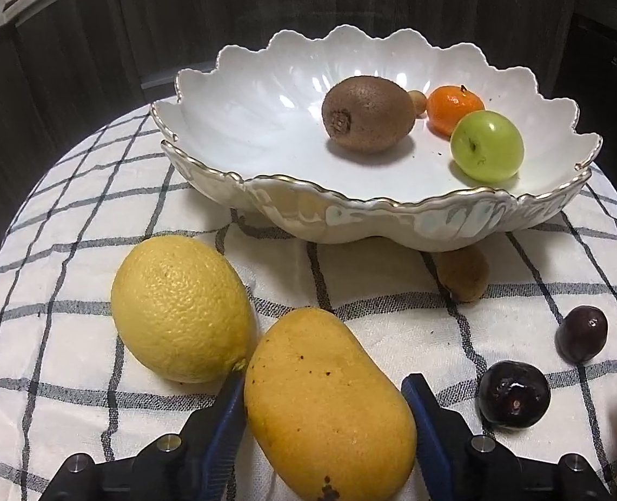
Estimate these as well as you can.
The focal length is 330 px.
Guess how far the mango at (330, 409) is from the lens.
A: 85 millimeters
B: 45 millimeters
A
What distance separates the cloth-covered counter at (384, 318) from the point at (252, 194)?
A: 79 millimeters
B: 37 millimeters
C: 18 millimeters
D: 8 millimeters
A
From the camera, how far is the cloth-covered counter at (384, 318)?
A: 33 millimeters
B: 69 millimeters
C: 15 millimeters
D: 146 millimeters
D
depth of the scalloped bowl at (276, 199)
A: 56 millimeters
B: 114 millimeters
B
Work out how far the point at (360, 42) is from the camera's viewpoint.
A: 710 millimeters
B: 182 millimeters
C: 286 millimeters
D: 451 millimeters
C
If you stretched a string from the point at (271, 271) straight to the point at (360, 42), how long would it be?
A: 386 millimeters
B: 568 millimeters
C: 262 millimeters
C
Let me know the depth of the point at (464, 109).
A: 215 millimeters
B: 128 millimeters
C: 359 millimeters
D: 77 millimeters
A
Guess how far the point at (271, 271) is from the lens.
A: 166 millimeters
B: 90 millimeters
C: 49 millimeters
A
